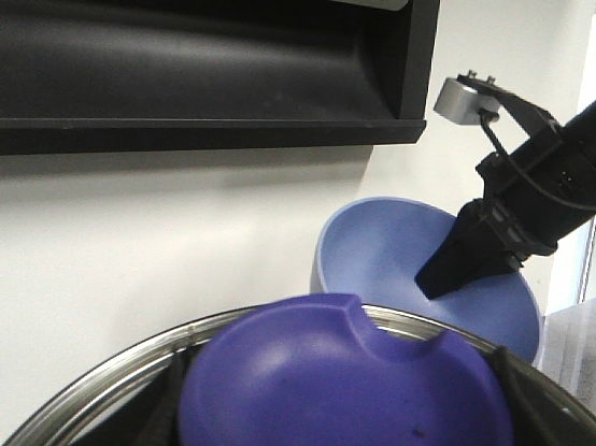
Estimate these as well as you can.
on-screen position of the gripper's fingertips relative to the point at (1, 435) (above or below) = Above
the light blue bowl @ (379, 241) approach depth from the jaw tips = 24.7 centimetres
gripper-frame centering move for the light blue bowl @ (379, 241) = 2.8 centimetres to the right / 6.1 centimetres down
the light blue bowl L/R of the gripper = Right
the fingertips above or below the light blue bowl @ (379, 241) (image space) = Below
